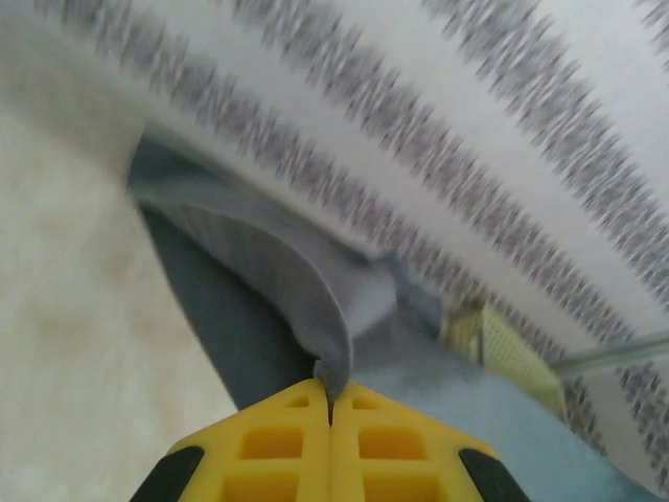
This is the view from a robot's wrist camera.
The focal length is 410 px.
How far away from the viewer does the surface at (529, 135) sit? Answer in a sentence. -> The camera is separated from the surface at (529, 135) by 19 in.
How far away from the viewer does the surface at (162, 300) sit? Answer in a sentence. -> The camera is separated from the surface at (162, 300) by 16 in.
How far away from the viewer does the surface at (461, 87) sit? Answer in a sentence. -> The camera is separated from the surface at (461, 87) by 17 in.
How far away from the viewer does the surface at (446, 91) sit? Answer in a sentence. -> The camera is separated from the surface at (446, 91) by 18 in.
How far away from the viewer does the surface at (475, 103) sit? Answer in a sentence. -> The camera is separated from the surface at (475, 103) by 18 in.
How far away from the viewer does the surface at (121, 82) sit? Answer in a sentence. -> The camera is separated from the surface at (121, 82) by 18 in.
